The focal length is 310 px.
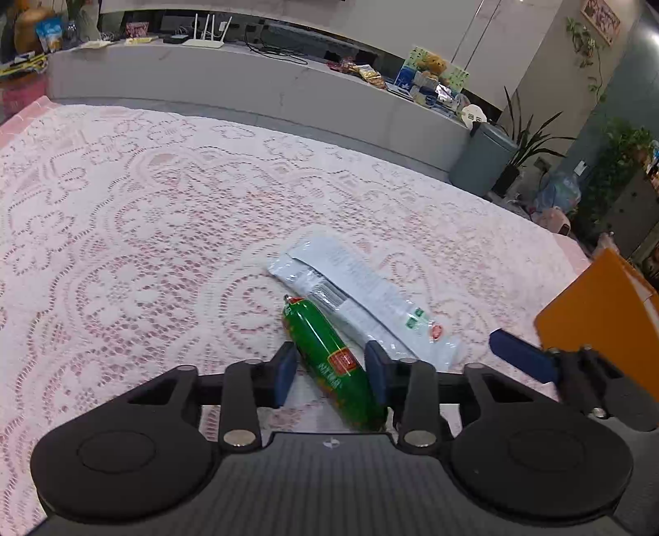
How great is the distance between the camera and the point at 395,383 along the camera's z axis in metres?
0.102

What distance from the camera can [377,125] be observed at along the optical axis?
1.383m

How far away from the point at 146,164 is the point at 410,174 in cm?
32.4

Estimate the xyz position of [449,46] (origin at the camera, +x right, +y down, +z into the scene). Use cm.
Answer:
(65.4, -126.0, 122.0)

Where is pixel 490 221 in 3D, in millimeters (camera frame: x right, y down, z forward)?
(230, -81, 391)

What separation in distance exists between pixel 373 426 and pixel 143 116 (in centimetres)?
41.9

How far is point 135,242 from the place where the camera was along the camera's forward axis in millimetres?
186

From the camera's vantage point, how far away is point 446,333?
0.212m

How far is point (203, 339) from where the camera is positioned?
6.36 inches

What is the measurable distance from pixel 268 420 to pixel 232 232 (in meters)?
0.141

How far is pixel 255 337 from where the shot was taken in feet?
0.570

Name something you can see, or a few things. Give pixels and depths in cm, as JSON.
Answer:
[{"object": "green plastic-wrapped sausage", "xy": [325, 355], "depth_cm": 14.3}]

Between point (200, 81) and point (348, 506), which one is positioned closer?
point (348, 506)

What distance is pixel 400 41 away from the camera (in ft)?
4.007

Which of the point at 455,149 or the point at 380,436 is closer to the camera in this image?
the point at 380,436

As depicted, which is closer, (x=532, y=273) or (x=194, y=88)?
(x=532, y=273)

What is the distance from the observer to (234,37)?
1.150 metres

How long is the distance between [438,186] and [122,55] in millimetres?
1596
